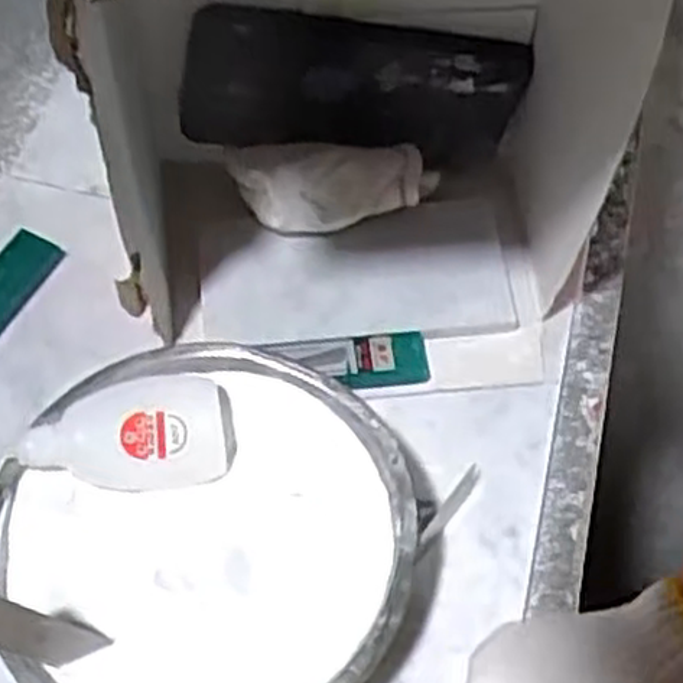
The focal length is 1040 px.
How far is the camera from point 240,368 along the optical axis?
1.460 feet

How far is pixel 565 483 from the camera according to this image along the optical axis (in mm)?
482

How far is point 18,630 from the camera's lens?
361mm

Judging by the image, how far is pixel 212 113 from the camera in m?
0.502

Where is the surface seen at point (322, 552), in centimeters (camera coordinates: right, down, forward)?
(-0.7, 8.4, 41.2)

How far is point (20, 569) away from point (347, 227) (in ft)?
0.730

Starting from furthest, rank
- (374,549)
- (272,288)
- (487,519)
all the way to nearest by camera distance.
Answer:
1. (272,288)
2. (487,519)
3. (374,549)

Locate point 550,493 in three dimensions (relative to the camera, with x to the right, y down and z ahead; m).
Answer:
(0.097, 0.070, 0.478)

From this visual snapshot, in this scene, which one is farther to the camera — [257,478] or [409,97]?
[409,97]

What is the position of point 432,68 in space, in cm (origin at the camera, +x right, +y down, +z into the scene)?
(4.3, -12.8, 49.3)

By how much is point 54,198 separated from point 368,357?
196 millimetres

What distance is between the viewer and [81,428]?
415mm

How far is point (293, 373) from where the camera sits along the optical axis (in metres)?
0.443

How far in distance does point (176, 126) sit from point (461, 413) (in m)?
0.199

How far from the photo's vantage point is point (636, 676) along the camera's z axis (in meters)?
0.328

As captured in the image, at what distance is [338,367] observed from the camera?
0.489 m

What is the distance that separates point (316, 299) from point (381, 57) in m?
0.117

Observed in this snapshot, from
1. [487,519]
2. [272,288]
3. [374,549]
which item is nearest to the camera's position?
[374,549]

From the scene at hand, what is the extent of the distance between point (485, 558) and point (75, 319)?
9.03 inches

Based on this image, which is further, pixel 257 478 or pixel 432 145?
pixel 432 145

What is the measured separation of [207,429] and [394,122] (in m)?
0.189

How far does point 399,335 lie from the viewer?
495 mm
